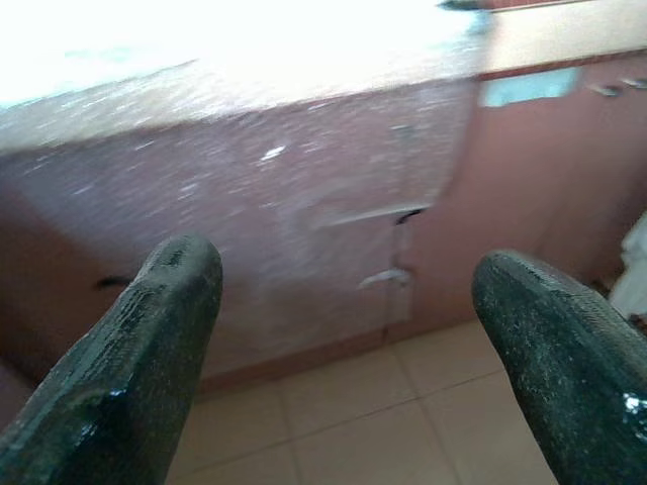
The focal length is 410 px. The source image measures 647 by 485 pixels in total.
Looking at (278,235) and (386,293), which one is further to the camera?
(386,293)

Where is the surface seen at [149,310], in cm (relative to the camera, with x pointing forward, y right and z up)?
(6.8, -3.0, -1.2)

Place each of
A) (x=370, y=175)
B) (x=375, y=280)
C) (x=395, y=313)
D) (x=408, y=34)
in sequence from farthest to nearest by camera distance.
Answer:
(x=395, y=313) → (x=375, y=280) → (x=370, y=175) → (x=408, y=34)

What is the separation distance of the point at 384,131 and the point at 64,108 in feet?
1.06

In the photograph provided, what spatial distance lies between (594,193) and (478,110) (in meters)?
0.43

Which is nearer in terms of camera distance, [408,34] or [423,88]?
[408,34]

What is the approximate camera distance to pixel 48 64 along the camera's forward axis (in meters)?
0.35

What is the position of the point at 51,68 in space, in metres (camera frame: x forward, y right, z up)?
(0.346, -0.236, 0.149)

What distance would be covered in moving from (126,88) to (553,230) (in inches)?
33.39

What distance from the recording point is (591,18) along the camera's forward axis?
18.86 inches

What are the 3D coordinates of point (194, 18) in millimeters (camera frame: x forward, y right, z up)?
(379, -123, 210)

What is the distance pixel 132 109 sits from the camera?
1.202ft

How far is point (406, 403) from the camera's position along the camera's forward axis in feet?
2.87

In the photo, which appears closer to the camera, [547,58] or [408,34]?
[408,34]

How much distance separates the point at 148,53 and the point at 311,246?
0.34 metres

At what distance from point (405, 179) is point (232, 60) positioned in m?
0.29

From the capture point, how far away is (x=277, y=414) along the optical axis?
0.88m

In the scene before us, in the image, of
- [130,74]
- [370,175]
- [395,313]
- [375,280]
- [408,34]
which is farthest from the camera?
[395,313]

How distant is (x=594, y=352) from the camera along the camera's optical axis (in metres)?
0.06

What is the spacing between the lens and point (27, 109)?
34.4 centimetres

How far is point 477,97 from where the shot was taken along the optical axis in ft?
1.76

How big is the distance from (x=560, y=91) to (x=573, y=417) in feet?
2.13

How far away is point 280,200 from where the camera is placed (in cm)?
50.2
